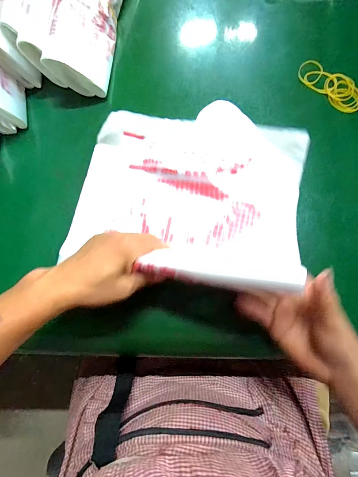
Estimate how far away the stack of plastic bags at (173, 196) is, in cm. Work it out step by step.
Edges: (57, 258), (300, 258)
Real span ~ 33.1 cm
Span in the image = 300 - 57 = 243 px
Focal length ~ 270 px
Depth = focal length * real span / span in the image = 270 * 33.1 / 243 = 36.8 cm
